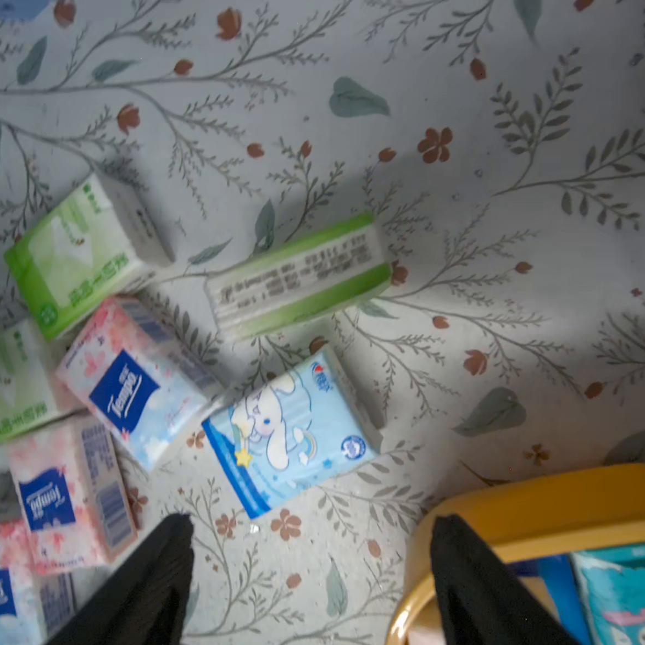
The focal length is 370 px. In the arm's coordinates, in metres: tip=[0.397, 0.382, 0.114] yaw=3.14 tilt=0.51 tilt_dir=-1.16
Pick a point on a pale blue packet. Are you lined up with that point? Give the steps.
Pale blue packet: at (297, 433)
Where the gripper would land: (354, 441)
Gap right in the picture: about -0.027 m
Gap up in the picture: about 0.002 m
Picture right, in the arm's axes = (cos(yaw), sin(yaw)) = (cos(3.14), sin(3.14)) = (-1.000, 0.002)
Picture up, in the arm's axes = (-sin(yaw), cos(yaw)) = (-0.002, -1.000)
Move = gap right * picture right + gap up * picture up = -0.027 * (-1.000, 0.002) + 0.002 * (-0.002, -1.000) = (0.027, -0.002) m
Target = tip + move = (0.397, 0.382) + (0.027, -0.002) = (0.424, 0.380) m
Length of the move = sqrt(0.027^2 + (-0.002)^2) = 0.027 m
Lined up (within 0.02 m)? 0.027 >= 0.02, so no
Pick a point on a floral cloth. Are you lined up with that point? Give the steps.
Floral cloth: at (513, 127)
Where the gripper would land: (354, 441)
Gap right in the picture: about 0.073 m
Gap up in the picture: about 0.139 m
Picture right, in the arm's axes = (cos(yaw), sin(yaw)) = (cos(3.14), sin(3.14)) = (-1.000, 0.002)
Picture up, in the arm's axes = (-sin(yaw), cos(yaw)) = (-0.002, -1.000)
Move = gap right * picture right + gap up * picture up = 0.073 * (-1.000, 0.002) + 0.139 * (-0.002, -1.000) = (-0.073, -0.139) m
Target = tip + move = (0.397, 0.382) + (-0.073, -0.139) = (0.324, 0.243) m
Length of the move = sqrt((-0.073)^2 + (-0.139)^2) = 0.157 m
Lined up (within 0.02 m)? 0.157 >= 0.02, so no
